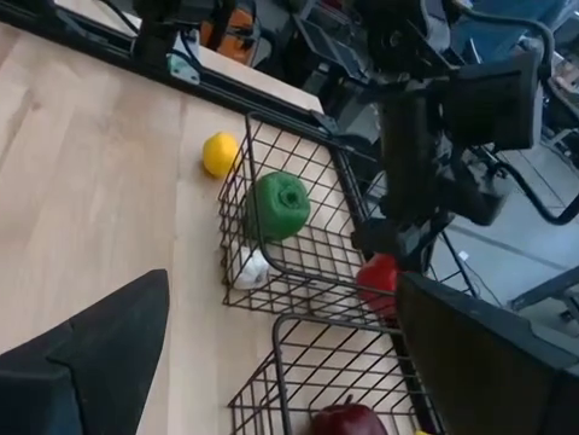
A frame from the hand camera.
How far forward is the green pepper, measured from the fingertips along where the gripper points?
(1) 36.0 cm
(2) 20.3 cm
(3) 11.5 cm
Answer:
1
